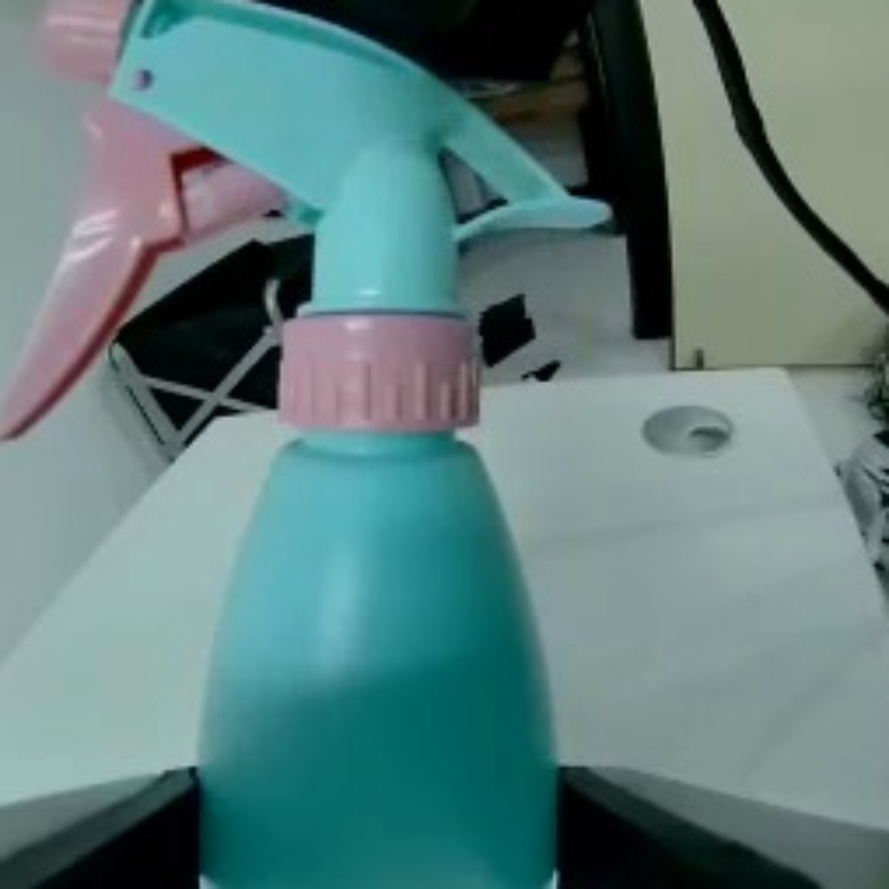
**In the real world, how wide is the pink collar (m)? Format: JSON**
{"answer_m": 0.015}

